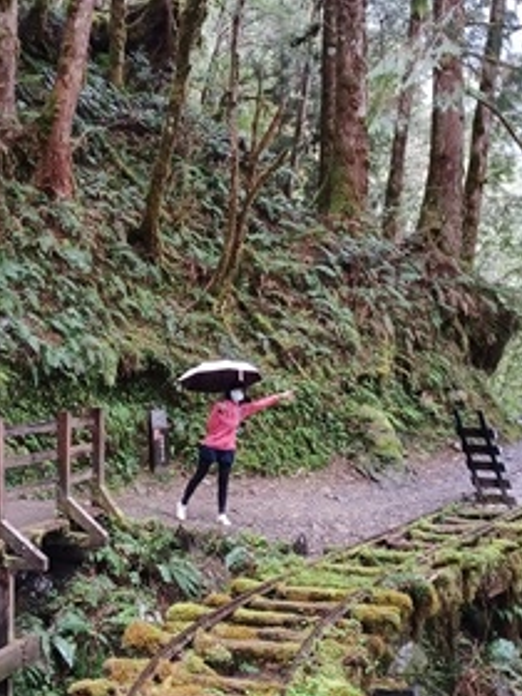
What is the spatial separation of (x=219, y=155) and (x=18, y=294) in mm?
9527

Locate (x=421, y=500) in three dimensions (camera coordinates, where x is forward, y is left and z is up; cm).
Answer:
(1330, -222, -215)

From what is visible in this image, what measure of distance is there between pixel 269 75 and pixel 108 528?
16642 millimetres

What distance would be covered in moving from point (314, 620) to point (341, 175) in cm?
1434

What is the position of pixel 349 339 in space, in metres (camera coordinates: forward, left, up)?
(17.31, -1.60, 0.16)

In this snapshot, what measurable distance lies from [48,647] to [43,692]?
39 cm

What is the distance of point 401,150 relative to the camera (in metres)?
25.3

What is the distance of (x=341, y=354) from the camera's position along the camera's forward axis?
17073 millimetres

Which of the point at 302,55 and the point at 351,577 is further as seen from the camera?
the point at 302,55

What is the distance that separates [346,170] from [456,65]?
3.10 m

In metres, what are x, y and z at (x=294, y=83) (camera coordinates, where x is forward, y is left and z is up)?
(24.58, -0.85, 6.97)

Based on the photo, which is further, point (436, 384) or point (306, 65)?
point (306, 65)

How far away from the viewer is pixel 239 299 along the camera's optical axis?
54.8ft

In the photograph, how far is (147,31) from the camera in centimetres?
2440

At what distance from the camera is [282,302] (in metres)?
17.5

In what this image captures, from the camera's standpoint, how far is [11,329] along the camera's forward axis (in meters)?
11.4

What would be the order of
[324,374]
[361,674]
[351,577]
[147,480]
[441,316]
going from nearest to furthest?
1. [361,674]
2. [351,577]
3. [147,480]
4. [324,374]
5. [441,316]

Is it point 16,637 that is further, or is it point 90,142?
point 90,142

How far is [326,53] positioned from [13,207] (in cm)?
980

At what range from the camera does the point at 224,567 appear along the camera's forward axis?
10029 mm

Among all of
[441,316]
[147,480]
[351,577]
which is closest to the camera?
[351,577]

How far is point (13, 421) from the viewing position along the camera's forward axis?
35.9 feet

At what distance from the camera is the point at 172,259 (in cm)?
1611
